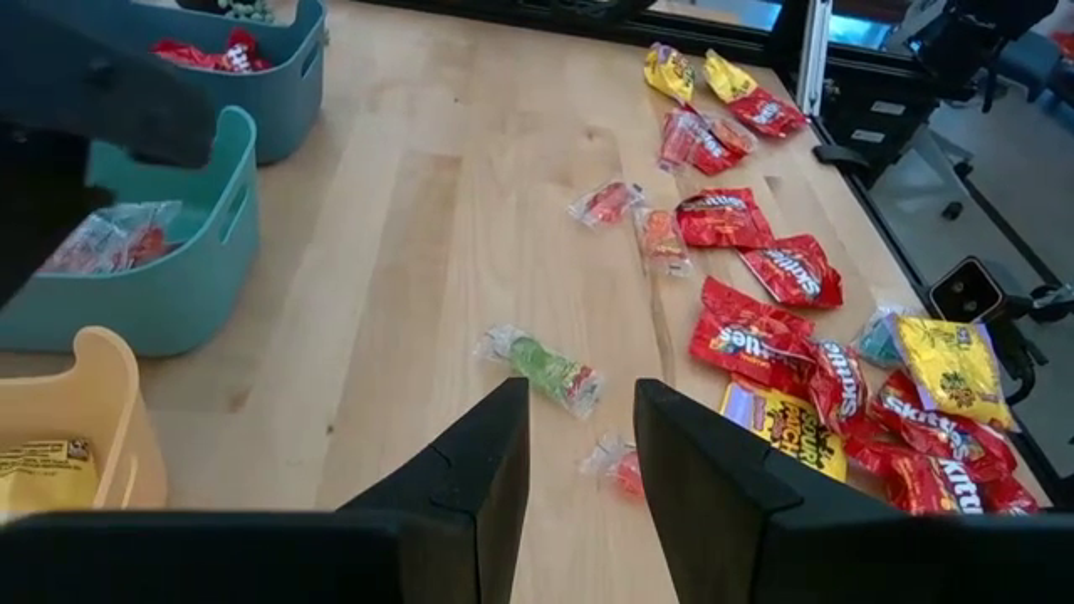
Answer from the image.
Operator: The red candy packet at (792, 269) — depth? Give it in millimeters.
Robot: 406 millimeters
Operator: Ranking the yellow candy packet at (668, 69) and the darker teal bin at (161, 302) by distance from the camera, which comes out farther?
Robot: the yellow candy packet
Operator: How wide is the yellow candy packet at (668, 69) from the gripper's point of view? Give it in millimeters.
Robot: 60 millimeters
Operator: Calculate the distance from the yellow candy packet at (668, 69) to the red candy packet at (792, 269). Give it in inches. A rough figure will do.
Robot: 11 inches
